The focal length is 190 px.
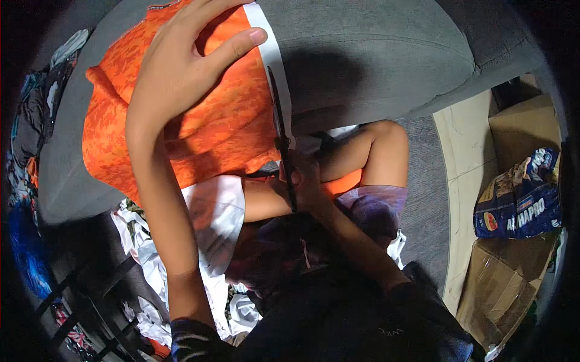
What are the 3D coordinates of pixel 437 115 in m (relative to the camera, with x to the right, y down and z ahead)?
(0.569, -0.267, 0.508)

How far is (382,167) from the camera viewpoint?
0.40 meters

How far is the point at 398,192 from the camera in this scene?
0.39 meters

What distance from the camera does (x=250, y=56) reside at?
122 millimetres

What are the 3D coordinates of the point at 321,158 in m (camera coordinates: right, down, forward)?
(0.080, -0.066, 0.460)

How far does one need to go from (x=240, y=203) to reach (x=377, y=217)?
317mm

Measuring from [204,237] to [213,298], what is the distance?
11.37 inches

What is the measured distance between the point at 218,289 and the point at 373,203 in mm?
515

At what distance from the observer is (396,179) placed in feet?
1.28

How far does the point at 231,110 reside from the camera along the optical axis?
16.9cm

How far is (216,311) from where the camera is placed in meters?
0.48

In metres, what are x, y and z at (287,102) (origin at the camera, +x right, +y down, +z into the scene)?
(-0.003, -0.081, 0.169)

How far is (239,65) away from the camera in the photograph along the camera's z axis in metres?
0.12

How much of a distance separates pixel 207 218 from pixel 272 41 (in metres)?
0.35

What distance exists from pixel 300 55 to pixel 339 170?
1.159ft

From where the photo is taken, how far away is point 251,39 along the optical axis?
0.348 ft

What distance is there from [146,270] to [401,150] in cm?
82.3

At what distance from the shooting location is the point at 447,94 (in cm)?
23.1
